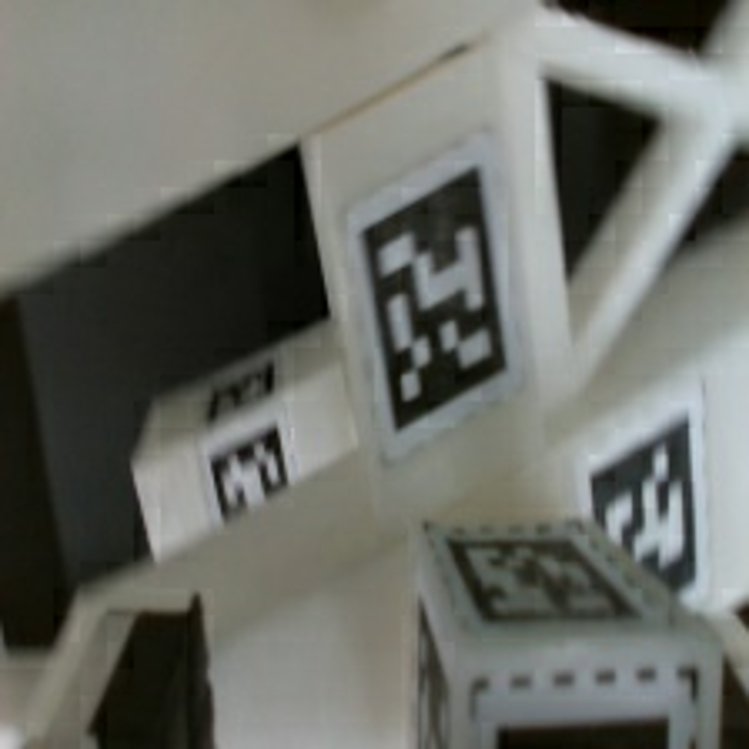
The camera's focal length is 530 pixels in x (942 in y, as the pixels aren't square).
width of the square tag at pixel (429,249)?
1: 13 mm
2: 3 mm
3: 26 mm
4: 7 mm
3
